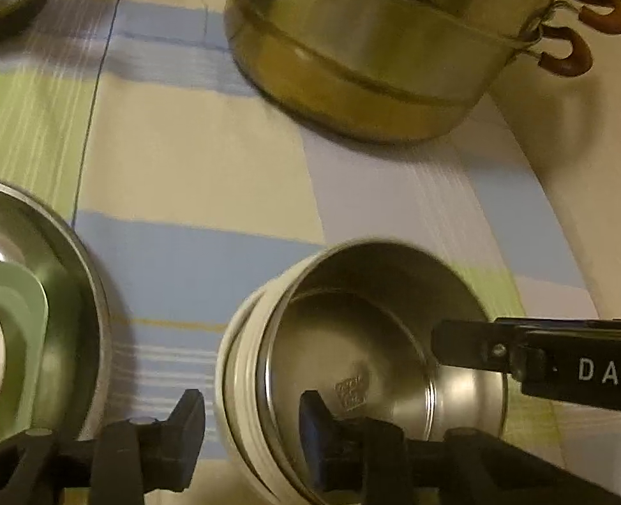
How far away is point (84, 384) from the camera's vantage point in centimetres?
19.6

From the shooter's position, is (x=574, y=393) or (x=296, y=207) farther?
(x=296, y=207)

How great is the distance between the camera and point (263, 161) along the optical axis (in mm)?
353

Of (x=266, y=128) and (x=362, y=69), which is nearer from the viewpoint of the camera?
(x=362, y=69)

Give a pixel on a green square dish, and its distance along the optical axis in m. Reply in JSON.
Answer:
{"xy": [28, 321], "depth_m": 0.215}

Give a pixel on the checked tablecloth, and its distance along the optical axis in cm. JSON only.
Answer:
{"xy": [197, 136], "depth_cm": 34.5}

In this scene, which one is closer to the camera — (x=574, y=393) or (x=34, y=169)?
(x=574, y=393)

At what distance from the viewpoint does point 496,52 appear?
332 mm

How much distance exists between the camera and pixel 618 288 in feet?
1.313

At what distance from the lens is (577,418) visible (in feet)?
1.071

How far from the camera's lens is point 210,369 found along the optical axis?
0.246m

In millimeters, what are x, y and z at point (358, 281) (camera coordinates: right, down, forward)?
(21, 12, 205)

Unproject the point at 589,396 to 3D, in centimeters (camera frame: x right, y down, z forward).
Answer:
(8.5, 4.1, 12.0)

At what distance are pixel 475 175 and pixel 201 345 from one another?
1.059 ft

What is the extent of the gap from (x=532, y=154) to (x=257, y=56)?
34.9cm

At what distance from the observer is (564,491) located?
65mm

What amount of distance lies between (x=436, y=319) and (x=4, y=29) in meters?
0.411

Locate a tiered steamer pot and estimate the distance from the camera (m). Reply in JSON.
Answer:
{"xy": [395, 8], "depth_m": 0.292}

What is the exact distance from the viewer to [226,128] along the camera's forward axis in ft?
1.180

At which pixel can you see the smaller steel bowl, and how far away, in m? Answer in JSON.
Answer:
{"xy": [395, 346], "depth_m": 0.210}

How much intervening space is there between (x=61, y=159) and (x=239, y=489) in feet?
0.792
